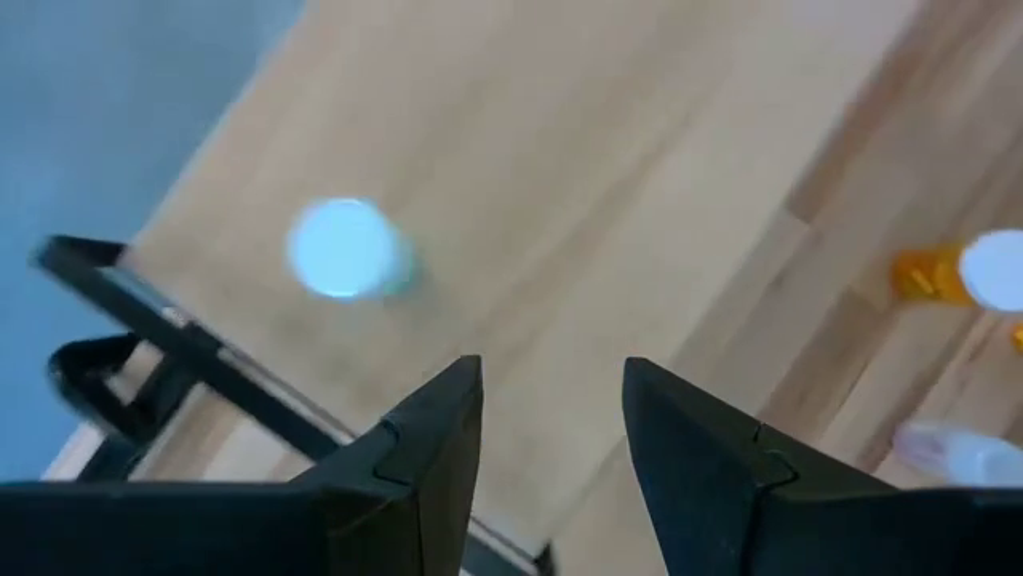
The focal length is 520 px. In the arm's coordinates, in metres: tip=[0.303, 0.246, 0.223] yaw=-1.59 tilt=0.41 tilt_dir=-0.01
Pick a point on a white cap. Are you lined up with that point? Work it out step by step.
White cap: at (993, 256)
Spot straight below the gripper: (543, 356)
Offset right in the image ≈ 0.253 m
Offset up in the image ≈ 0.050 m
Image right, in the arm's axes = (cos(yaw), sin(yaw)) = (cos(-1.59), sin(-1.59)) = (-0.019, -1.000)
Image up, in the arm's axes = (-sin(yaw), cos(yaw)) = (1.000, -0.019)
Move = offset right × image right + offset up × image up = 0.253 × (-0.019, -1.000) + 0.050 × (1.000, -0.019) = (0.045, -0.254) m
New position = tip + move = (0.303, 0.246) + (0.045, -0.254) = (0.348, -0.008) m
Distance to move = √(0.045² + (-0.254)²) = 0.258 m
Lined up (within 0.02 m)? 0.258 ≥ 0.02, so no
